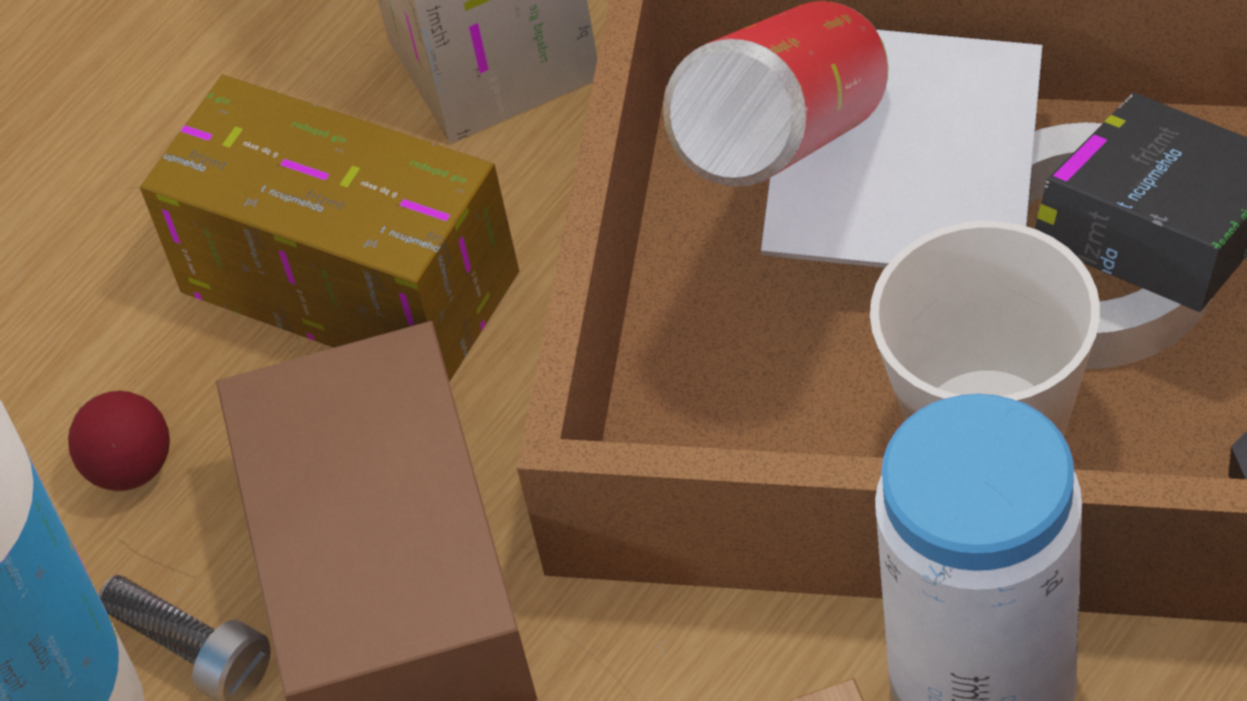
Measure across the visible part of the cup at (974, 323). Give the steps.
True span ≈ 8.2 cm
Endpoints: (871, 313), (1095, 335)
Apparent span = √((1095 − 871)² + (335 − 313)²) = 225 px
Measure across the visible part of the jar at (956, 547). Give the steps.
True span ≈ 6.6 cm
Endpoints: (879, 547), (1079, 547)
Apparent span = 1079 − 879 = 200 px
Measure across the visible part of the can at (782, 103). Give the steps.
True span ≈ 5.1 cm
Endpoints: (745, 28), (808, 155)
Apparent span = √((808 − 745)² + (155 − 28)²) = 142 px
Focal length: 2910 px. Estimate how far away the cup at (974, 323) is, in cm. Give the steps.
Depth = focal length × true span / apparent span = 2910 × 8.2 / 225 = 106.1 cm
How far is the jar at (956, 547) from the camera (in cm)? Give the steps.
Depth = focal length × true span / apparent span = 2910 × 6.6 / 200 = 96.0 cm
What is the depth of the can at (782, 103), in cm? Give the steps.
Depth = focal length × true span / apparent span = 2910 × 5.1 / 142 = 104.5 cm
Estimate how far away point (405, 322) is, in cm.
114.8
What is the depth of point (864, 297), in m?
1.18
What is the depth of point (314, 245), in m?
1.14
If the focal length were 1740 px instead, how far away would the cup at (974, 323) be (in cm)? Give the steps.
Depth = focal length × true span / apparent span = 1740 × 8.2 / 225 = 63.4 cm
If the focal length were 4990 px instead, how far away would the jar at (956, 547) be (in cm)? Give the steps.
Depth = focal length × true span / apparent span = 4990 × 6.6 / 200 = 164.7 cm
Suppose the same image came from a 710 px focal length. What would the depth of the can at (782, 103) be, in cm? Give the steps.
Depth = focal length × true span / apparent span = 710 × 5.1 / 142 = 25.5 cm
